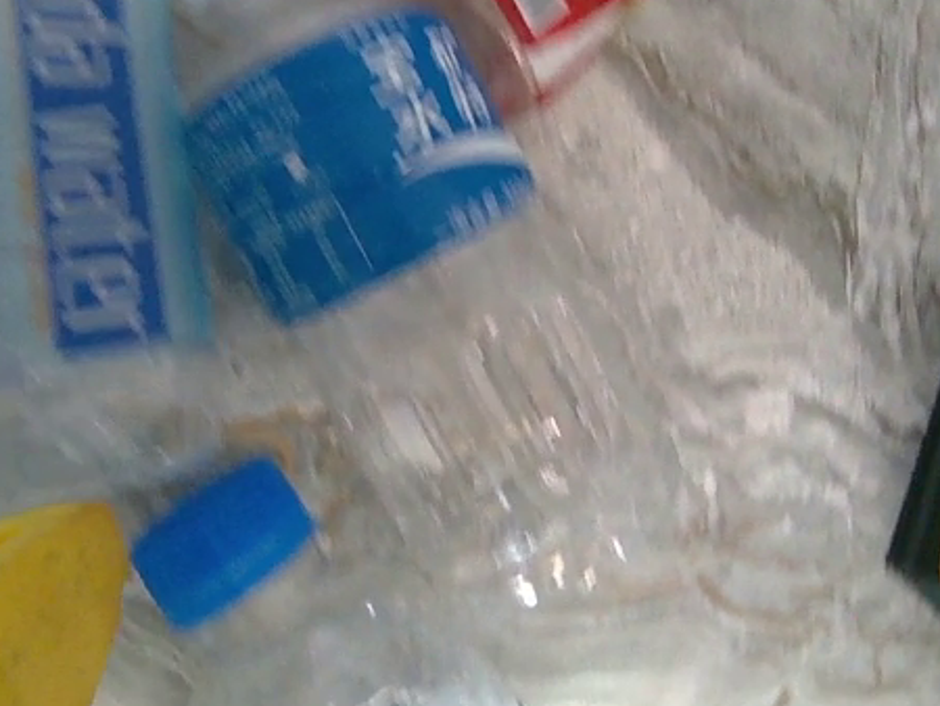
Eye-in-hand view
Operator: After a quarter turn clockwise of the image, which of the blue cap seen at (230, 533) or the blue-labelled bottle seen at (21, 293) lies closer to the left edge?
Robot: the blue cap
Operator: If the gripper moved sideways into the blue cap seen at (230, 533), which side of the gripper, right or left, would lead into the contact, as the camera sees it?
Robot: left
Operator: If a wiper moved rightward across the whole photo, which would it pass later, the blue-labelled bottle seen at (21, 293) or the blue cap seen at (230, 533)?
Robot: the blue cap
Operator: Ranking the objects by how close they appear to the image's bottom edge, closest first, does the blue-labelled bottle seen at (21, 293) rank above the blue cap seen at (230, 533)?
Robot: no
